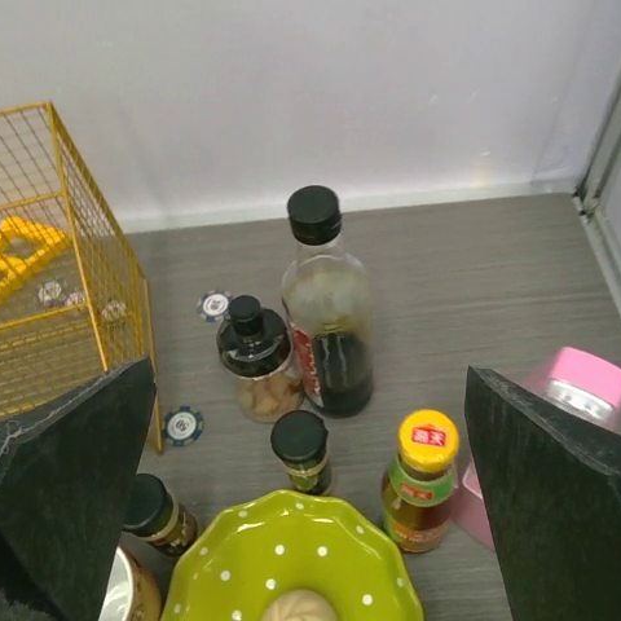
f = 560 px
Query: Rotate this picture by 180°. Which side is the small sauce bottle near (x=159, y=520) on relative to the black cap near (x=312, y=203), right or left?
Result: Right.
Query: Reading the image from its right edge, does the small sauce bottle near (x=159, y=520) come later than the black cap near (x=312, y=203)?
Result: Yes.
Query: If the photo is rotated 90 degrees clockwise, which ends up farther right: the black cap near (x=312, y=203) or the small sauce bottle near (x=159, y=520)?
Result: The black cap.
